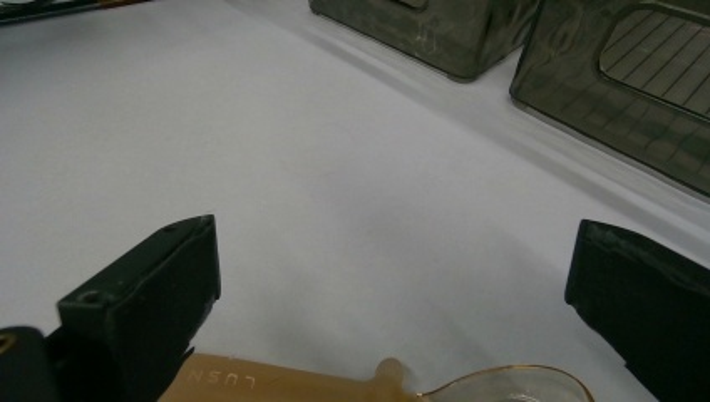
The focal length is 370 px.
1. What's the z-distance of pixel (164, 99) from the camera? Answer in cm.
~21.6 cm
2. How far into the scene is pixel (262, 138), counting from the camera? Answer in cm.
~18.9 cm
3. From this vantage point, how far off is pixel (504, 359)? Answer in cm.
~11.5 cm
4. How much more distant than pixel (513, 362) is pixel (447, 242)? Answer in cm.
~2.9 cm
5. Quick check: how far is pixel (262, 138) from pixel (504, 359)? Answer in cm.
~14.7 cm
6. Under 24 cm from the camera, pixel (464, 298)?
yes
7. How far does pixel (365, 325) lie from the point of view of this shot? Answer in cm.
~12.5 cm
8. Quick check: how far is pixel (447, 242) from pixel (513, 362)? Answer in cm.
~4.7 cm
